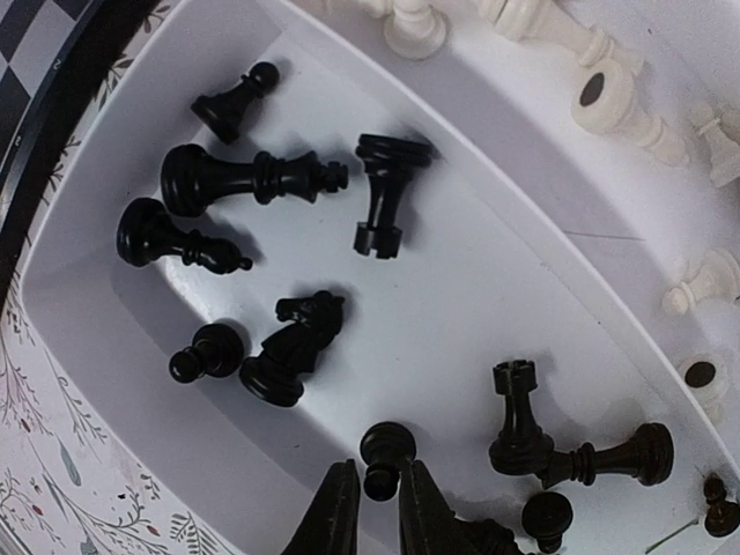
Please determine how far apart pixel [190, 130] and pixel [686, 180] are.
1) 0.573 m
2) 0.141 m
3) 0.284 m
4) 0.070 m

2

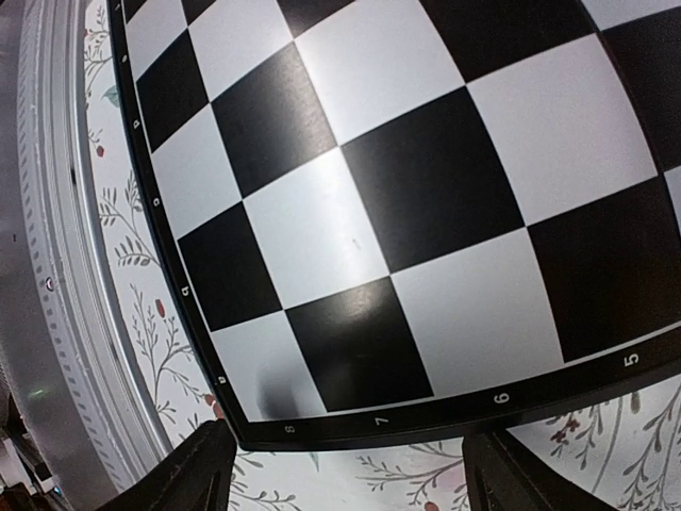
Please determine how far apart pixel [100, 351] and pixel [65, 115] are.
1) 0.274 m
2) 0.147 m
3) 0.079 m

2

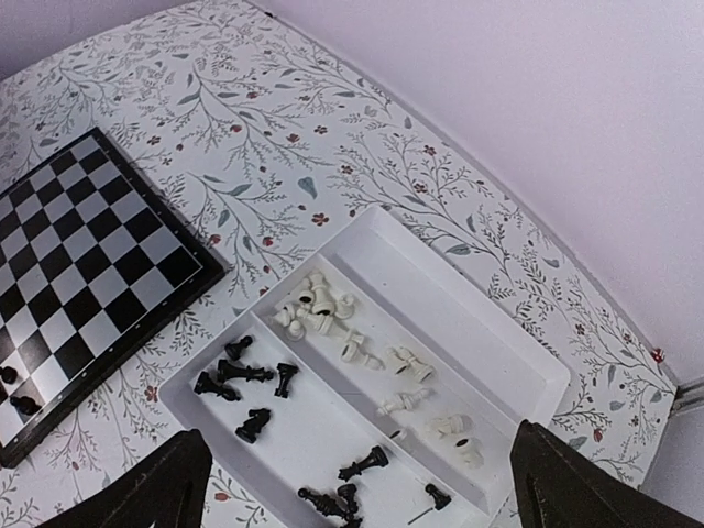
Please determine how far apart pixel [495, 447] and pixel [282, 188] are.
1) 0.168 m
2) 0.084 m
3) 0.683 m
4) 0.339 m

4

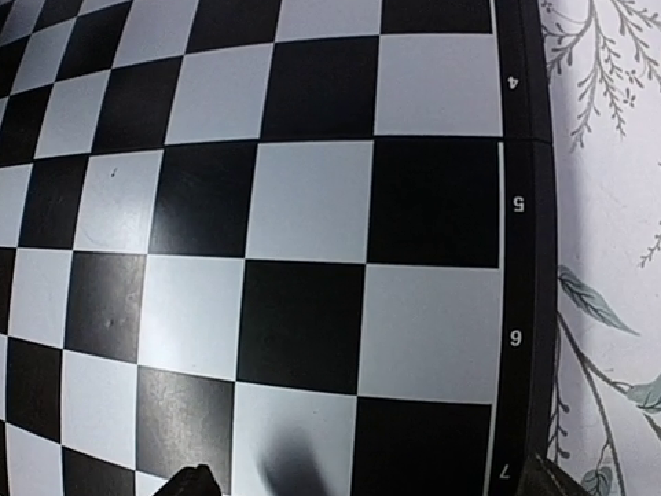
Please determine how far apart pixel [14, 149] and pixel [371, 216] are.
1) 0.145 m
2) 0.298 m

1

